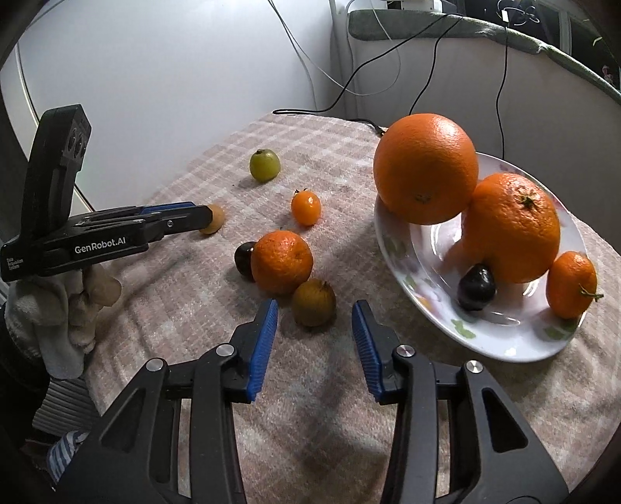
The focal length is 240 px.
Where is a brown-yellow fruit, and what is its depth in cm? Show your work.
Location: (313, 302)
Edge pixels: (313, 278), (313, 328)
Size in pixels = 328 - 278 = 50 px
Physical size: about 2.9 cm
Depth = focal length * physical size / size in pixels = 240 * 2.9 / 50 = 13.9 cm
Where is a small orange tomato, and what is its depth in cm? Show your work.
Location: (306, 207)
Edge pixels: (306, 189), (306, 227)
Size in pixels = 227 - 189 = 38 px
Physical size: about 3.2 cm
Depth = focal length * physical size / size in pixels = 240 * 3.2 / 38 = 20.2 cm
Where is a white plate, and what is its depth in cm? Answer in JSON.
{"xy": [500, 337], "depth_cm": 8.6}
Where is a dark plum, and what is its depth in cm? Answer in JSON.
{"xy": [476, 287], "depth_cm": 10.1}
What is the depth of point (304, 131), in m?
0.310
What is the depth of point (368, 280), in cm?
15.3
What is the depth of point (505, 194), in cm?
9.8
